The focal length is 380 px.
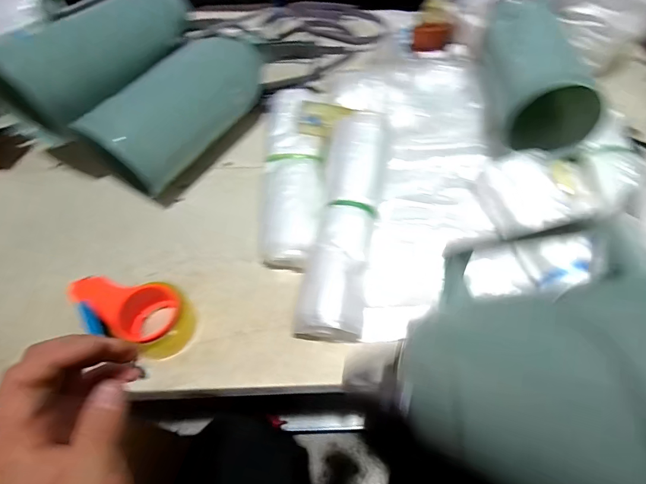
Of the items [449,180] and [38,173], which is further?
[38,173]

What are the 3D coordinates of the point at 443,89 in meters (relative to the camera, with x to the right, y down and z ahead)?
(0.241, -0.304, 0.738)

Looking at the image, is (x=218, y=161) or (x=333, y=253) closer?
(x=333, y=253)

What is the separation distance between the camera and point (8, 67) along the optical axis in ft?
1.880

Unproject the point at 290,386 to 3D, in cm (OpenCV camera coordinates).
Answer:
(-4.2, 19.5, 52.0)

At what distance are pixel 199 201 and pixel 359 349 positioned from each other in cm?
38.1

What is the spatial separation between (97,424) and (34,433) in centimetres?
3.1

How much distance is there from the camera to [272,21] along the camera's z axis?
954 millimetres

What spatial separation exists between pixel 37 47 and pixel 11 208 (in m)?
0.285

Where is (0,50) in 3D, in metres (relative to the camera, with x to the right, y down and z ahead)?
(-0.438, -0.262, 0.567)

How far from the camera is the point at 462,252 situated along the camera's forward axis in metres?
0.336

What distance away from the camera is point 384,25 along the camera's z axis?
97.4 centimetres

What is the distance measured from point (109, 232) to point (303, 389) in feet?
1.352

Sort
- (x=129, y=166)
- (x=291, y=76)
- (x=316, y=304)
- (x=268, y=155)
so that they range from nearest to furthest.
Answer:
(x=316, y=304) < (x=129, y=166) < (x=268, y=155) < (x=291, y=76)

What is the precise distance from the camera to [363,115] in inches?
27.24

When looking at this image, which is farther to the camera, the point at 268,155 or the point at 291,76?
the point at 291,76

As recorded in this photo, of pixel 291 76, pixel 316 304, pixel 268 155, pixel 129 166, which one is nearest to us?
pixel 316 304

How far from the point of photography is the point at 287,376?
0.527 metres

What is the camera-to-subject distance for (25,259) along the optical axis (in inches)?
25.79

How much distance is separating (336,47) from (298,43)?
0.101 metres

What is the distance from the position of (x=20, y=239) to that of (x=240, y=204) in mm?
361

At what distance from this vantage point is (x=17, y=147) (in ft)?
2.655

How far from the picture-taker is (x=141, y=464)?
2.889 feet
